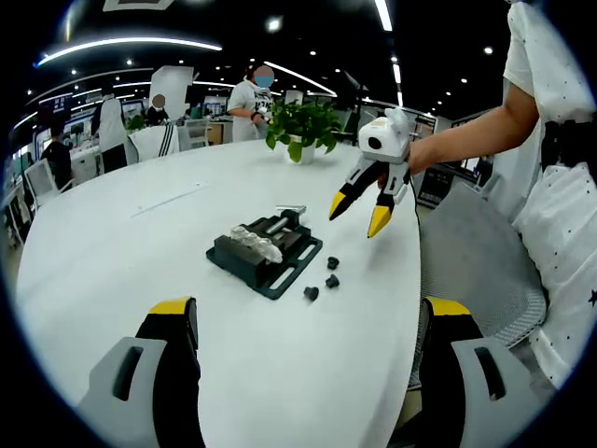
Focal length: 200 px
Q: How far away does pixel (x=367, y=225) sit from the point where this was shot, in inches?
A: 17.3 in
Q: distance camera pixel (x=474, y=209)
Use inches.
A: 11.6 in
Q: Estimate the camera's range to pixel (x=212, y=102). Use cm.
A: 475.5 cm
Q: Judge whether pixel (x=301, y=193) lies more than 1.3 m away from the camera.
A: no
